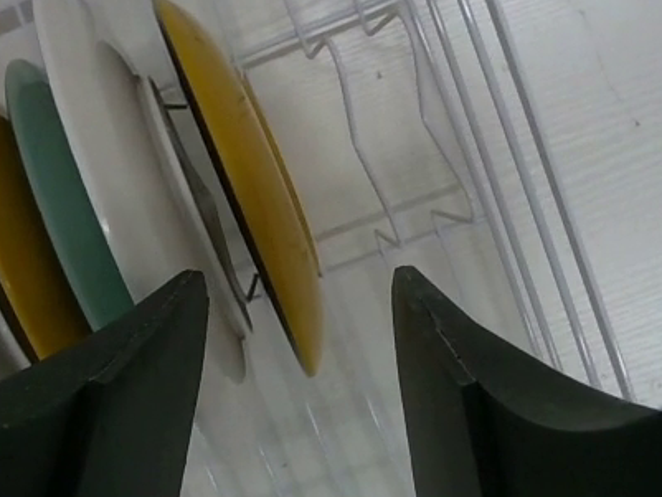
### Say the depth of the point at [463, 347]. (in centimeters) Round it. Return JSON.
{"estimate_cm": 10}

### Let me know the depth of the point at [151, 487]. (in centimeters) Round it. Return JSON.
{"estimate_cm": 10}

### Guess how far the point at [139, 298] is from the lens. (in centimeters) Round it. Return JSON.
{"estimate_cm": 17}

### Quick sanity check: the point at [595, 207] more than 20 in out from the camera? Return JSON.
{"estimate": false}

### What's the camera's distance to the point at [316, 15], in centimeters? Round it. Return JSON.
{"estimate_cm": 30}

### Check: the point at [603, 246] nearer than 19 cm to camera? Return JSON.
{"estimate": false}

